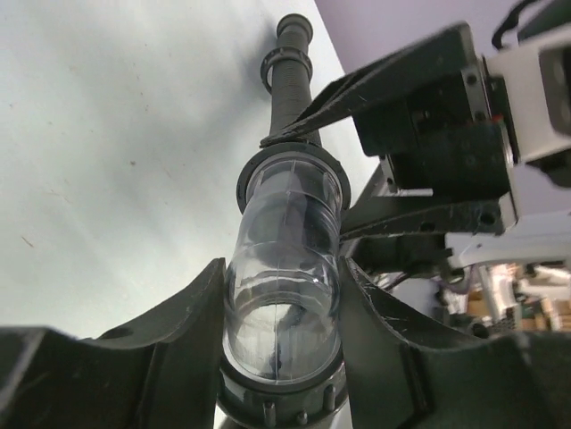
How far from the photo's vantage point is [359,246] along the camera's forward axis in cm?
59.9

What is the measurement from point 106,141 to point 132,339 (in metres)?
0.272

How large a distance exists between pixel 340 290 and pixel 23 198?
0.772 ft

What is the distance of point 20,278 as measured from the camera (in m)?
0.232

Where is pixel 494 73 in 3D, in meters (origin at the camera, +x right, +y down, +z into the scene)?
(0.108, -0.075, 0.182)

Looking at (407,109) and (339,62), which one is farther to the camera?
(339,62)

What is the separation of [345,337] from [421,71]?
0.464 ft

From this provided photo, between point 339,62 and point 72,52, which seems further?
point 339,62

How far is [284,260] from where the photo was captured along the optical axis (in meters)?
0.123

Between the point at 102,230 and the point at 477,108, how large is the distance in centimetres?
27.7

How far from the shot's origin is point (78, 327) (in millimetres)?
254

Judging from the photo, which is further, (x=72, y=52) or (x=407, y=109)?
(x=72, y=52)

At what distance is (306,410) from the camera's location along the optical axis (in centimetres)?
11.3

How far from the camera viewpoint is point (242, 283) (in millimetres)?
118

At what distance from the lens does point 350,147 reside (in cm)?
65.3

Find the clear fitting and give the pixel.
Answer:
[287, 210]

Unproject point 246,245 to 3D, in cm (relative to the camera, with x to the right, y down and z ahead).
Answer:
(-1.6, 1.1, 13.8)

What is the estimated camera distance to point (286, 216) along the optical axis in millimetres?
151
